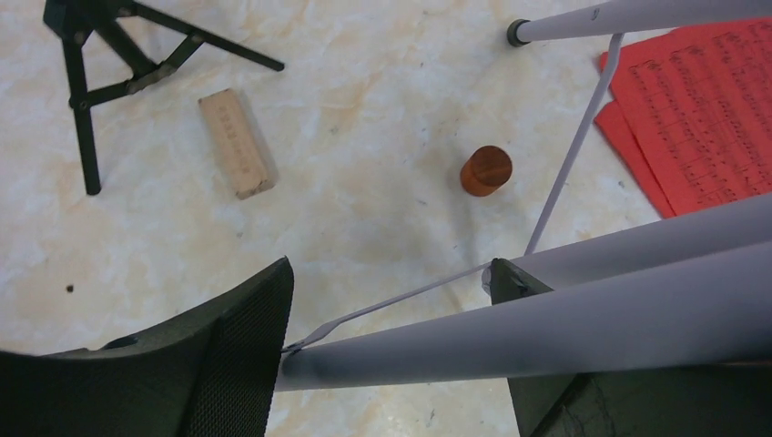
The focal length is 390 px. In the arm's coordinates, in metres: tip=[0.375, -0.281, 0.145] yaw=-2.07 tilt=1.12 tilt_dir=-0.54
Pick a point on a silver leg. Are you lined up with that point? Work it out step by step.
Silver leg: pixel (602, 18)
Where the gripper would land, going straight down: (376, 292)
Error right in the image ≈ 0.113 m
Error up in the image ≈ 0.137 m
Image right, in the arm's axes = (cos(yaw), sin(yaw)) = (cos(-2.07), sin(-2.07)) = (-0.479, -0.878)
Image up, in the arm's axes = (-sin(yaw), cos(yaw)) = (0.878, -0.479)
Move = error right · image right + error up · image up = 0.113 · (-0.479, -0.878) + 0.137 · (0.878, -0.479) = (0.066, -0.165) m
Goal = tip + move = (0.375, -0.281) + (0.066, -0.165) = (0.441, -0.446) m
Length of the move = √(0.066² + (-0.165)²) = 0.178 m
Lined up (within 0.02 m)? 0.178 ≥ 0.02, so no
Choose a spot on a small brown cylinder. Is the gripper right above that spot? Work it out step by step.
Small brown cylinder: pixel (486, 172)
Where the gripper would land, going straight down: (376, 292)
Error right in the image ≈ 0.071 m
Error up in the image ≈ 0.076 m
Image right, in the arm's axes = (cos(yaw), sin(yaw)) = (cos(-2.07), sin(-2.07)) = (-0.479, -0.878)
Image up, in the arm's axes = (-sin(yaw), cos(yaw)) = (0.878, -0.479)
Move = error right · image right + error up · image up = 0.071 · (-0.479, -0.878) + 0.076 · (0.878, -0.479) = (0.033, -0.099) m
Goal = tip + move = (0.375, -0.281) + (0.033, -0.099) = (0.408, -0.380) m
Length of the move = √(0.033² + (-0.099)²) = 0.104 m
Lined up (within 0.02 m)? 0.104 ≥ 0.02, so no
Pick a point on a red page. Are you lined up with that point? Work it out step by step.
Red page: pixel (690, 86)
Where the gripper would land, going straight down: (376, 292)
Error right in the image ≈ 0.258 m
Error up in the image ≈ 0.169 m
Image right, in the arm's axes = (cos(yaw), sin(yaw)) = (cos(-2.07), sin(-2.07)) = (-0.479, -0.878)
Image up, in the arm's axes = (-sin(yaw), cos(yaw)) = (0.878, -0.479)
Move = error right · image right + error up · image up = 0.258 · (-0.479, -0.878) + 0.169 · (0.878, -0.479) = (0.025, -0.307) m
Goal = tip + move = (0.375, -0.281) + (0.025, -0.307) = (0.400, -0.588) m
Length of the move = √(0.025² + (-0.307)²) = 0.308 m
Lined up (within 0.02 m)? 0.308 ≥ 0.02, so no
